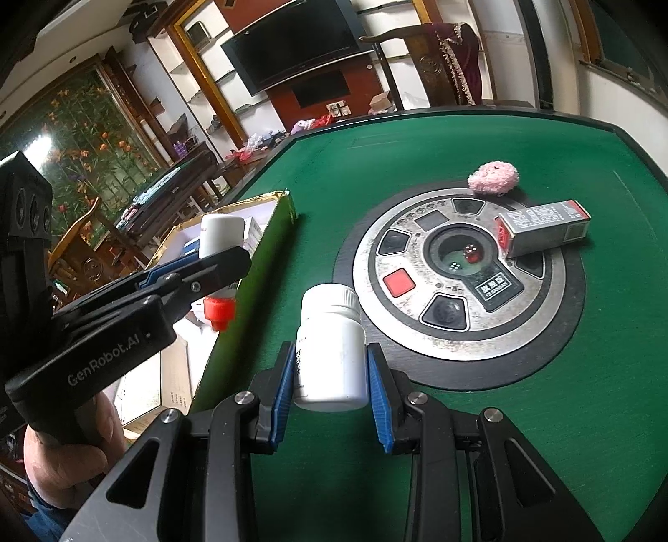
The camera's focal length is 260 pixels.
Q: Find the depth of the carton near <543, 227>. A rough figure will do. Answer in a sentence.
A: The distance from the camera to the carton near <543, 227> is 145 millimeters.
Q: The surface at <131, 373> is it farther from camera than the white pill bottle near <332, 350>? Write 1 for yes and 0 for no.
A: 1
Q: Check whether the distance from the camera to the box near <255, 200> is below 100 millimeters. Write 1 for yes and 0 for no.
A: 0
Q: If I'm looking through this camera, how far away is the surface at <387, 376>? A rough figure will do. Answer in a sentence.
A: The range from the camera to the surface at <387, 376> is 92 millimeters.
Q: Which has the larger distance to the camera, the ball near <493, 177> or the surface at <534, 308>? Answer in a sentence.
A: Between the ball near <493, 177> and the surface at <534, 308>, the more distant from the lens is the ball near <493, 177>.
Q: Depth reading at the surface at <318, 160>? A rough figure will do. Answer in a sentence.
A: The camera's distance to the surface at <318, 160> comes out to 440 millimeters.
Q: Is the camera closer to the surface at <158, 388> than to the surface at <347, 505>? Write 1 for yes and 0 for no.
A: 0
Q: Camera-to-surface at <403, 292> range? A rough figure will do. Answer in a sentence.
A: In this image, the depth of the surface at <403, 292> is roughly 196 millimeters.
